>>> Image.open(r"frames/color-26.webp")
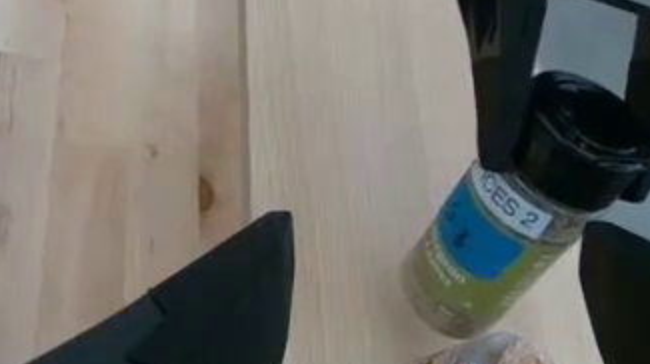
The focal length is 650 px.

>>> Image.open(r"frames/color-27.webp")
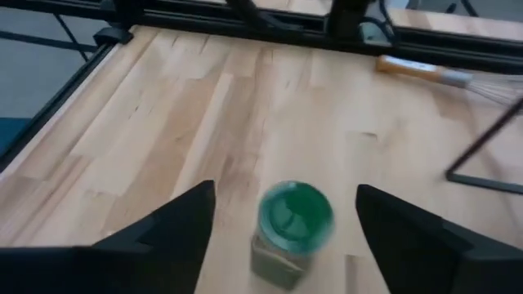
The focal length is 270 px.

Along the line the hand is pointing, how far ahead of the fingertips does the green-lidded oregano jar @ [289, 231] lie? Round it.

0.03 m

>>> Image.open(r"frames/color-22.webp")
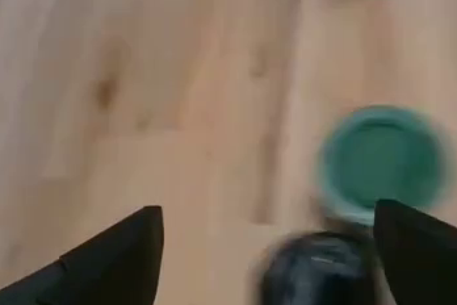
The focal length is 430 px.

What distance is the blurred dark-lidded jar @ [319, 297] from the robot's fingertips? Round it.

0.04 m

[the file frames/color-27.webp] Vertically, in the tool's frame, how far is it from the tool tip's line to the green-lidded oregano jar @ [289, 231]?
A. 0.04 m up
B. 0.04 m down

B

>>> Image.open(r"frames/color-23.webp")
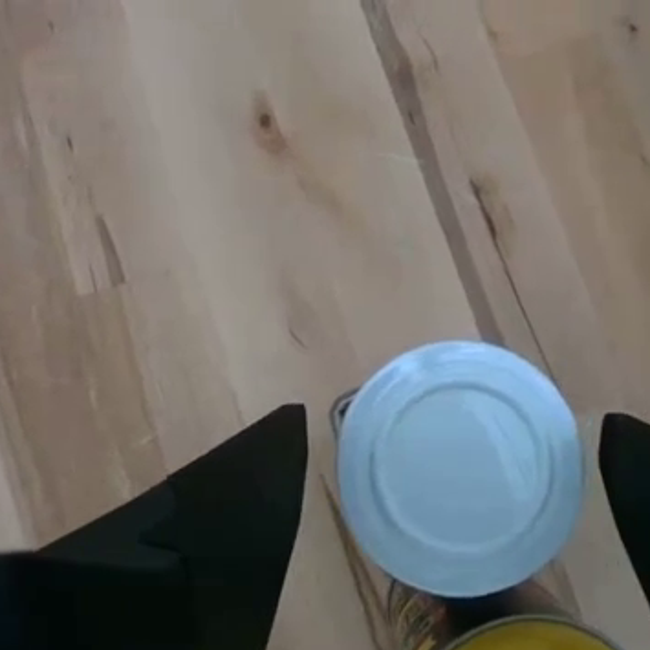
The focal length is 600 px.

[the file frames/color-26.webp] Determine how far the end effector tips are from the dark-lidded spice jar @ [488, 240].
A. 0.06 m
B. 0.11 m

B

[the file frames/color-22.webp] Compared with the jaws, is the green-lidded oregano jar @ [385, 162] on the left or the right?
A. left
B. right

B

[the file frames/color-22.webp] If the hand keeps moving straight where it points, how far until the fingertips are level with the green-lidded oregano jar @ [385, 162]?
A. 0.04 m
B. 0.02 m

A

